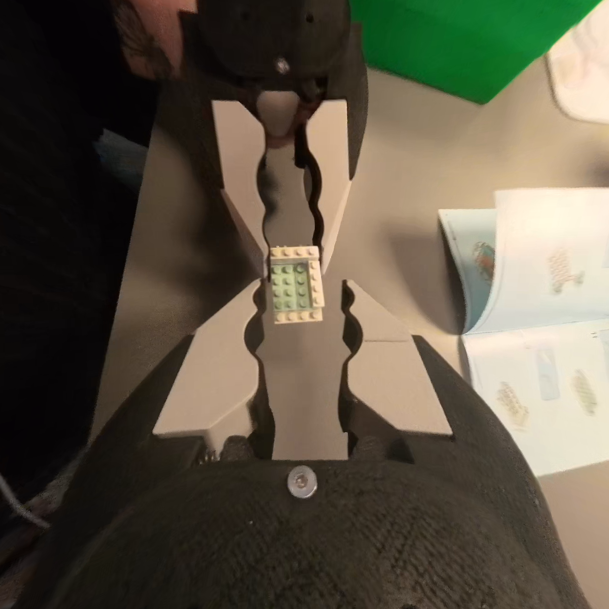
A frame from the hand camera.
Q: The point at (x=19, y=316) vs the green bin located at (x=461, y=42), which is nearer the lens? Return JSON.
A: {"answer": "point at (x=19, y=316)"}
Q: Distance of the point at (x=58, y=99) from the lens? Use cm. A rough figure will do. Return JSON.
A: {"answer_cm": 15}
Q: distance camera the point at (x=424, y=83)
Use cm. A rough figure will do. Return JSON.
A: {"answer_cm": 27}
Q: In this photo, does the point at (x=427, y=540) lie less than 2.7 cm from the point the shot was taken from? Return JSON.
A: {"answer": false}
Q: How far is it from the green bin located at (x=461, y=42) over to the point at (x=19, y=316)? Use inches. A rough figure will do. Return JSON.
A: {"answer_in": 15}
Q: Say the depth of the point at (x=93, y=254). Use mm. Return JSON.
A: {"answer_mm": 178}
